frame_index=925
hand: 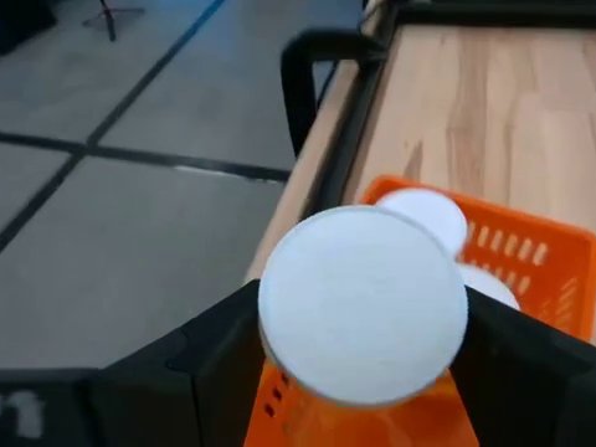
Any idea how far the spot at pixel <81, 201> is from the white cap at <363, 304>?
1.69 meters
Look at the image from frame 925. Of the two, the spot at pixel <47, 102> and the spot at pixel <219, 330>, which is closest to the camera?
The spot at pixel <219, 330>
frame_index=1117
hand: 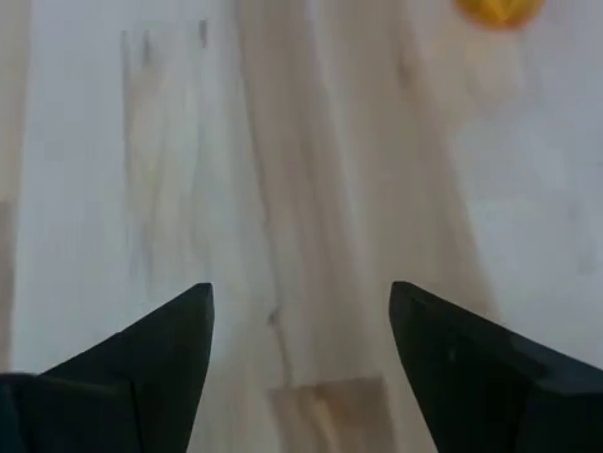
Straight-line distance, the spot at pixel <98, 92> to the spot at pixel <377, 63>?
0.12 meters
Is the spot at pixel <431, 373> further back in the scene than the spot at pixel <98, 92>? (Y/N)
N
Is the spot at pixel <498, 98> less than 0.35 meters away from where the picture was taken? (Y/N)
Y
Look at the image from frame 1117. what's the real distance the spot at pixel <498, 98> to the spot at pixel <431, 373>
0.13 meters
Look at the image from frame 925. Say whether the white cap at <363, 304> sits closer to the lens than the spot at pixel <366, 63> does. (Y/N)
Y
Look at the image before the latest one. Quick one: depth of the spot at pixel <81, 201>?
1.56 meters
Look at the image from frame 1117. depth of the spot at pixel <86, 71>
0.17 meters
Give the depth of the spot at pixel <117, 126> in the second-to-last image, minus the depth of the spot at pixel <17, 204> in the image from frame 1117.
1.68 meters
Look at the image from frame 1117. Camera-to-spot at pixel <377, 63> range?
0.18 meters
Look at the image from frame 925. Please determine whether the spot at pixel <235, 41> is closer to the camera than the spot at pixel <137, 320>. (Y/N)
N
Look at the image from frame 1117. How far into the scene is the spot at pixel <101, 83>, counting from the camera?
0.17 meters
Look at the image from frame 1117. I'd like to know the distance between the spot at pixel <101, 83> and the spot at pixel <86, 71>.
0.01 meters
